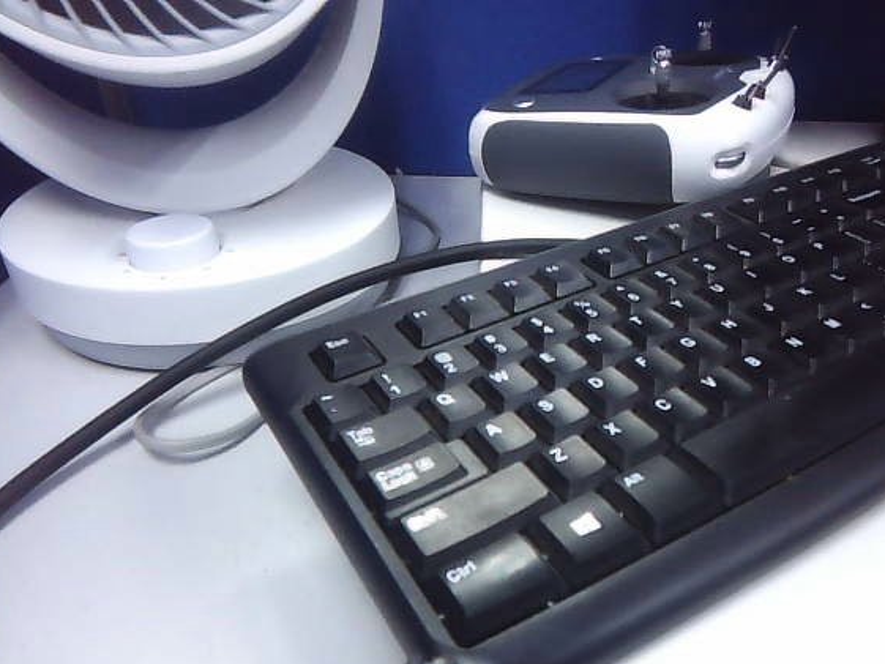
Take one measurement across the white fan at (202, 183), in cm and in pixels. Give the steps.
Real span ≈ 18.4 cm
Edges: (41, 183), (390, 183)
Apparent span = 390 - 41 = 349 px
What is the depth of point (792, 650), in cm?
17.0
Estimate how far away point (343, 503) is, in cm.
18.5
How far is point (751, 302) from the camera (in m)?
0.25
